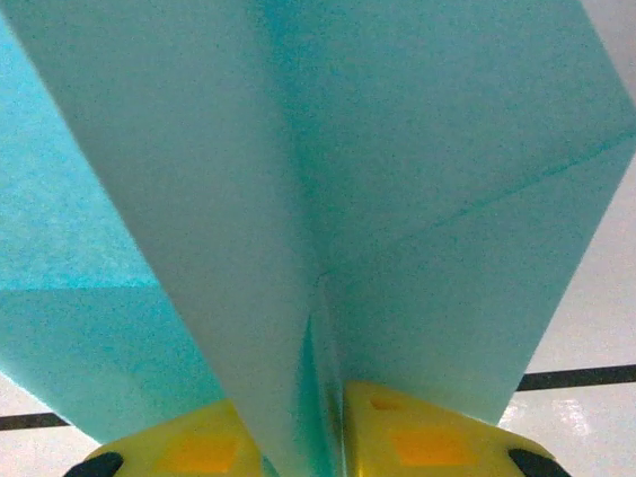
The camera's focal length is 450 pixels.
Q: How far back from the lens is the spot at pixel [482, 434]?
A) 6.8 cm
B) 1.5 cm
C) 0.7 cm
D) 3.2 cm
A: A)
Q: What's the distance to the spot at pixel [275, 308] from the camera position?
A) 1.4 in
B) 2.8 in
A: B)
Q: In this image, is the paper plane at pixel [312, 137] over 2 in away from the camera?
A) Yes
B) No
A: A)
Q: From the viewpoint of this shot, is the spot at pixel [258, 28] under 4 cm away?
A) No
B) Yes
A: A)
